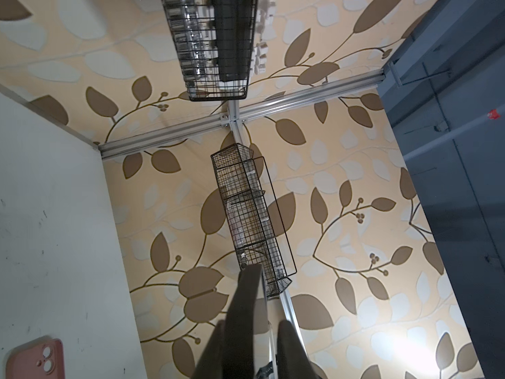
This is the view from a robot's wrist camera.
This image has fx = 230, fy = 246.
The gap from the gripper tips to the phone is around 16 inches.
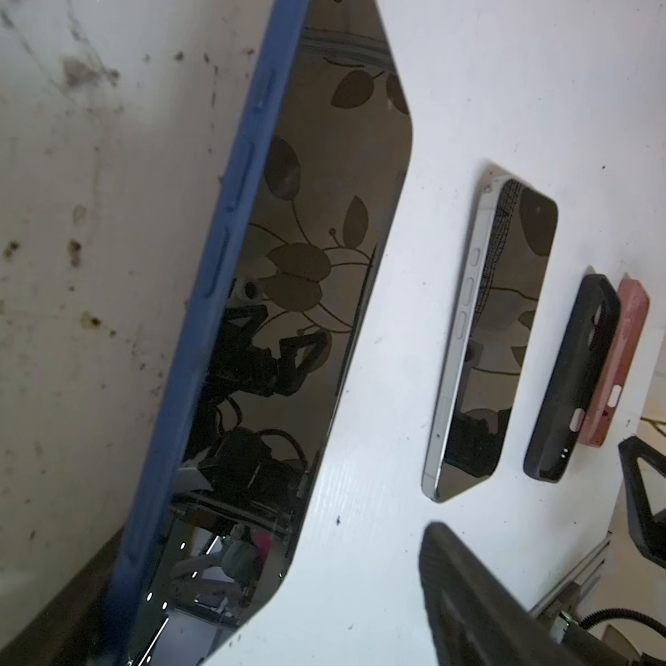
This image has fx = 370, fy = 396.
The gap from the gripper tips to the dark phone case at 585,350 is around 12 inches.
